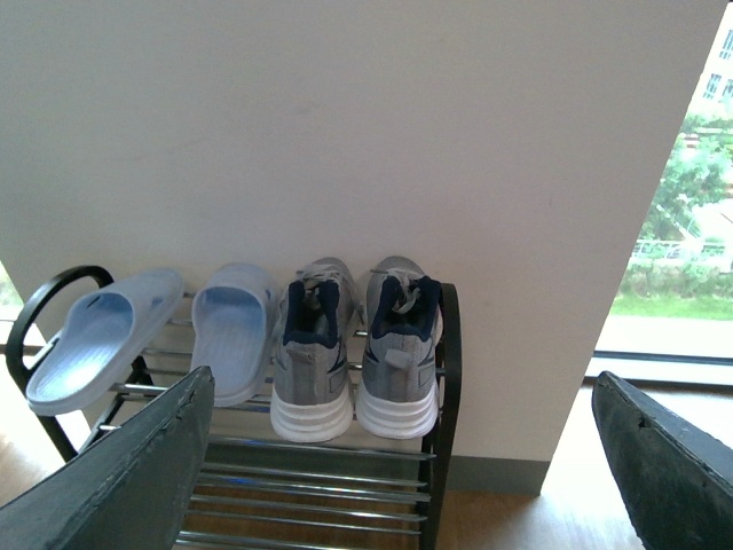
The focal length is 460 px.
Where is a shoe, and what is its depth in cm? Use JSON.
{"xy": [397, 389], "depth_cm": 42.0}
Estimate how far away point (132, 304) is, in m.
0.490
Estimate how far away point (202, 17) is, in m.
0.458
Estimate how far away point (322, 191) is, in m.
0.544
